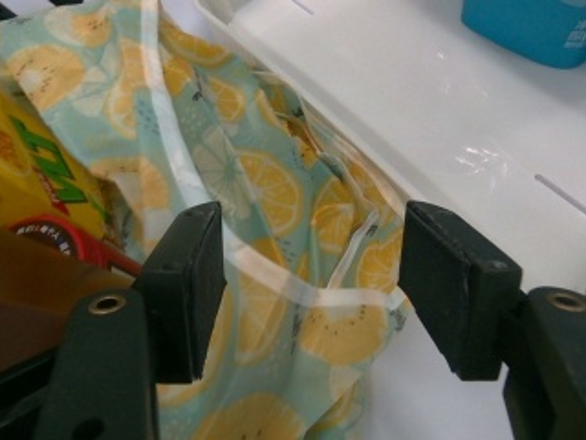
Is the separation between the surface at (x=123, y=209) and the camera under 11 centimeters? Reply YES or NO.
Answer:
NO
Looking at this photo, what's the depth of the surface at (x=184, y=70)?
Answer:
18.5 centimeters
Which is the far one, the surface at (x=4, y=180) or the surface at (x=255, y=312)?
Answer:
the surface at (x=4, y=180)
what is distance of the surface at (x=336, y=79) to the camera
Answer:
27.5 centimeters
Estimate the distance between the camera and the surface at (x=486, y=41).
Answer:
26.3 centimeters
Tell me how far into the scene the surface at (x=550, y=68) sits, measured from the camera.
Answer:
24.4 centimeters
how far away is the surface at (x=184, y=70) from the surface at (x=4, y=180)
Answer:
9.3 centimeters
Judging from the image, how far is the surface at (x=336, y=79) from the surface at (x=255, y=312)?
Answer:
19.8 centimeters
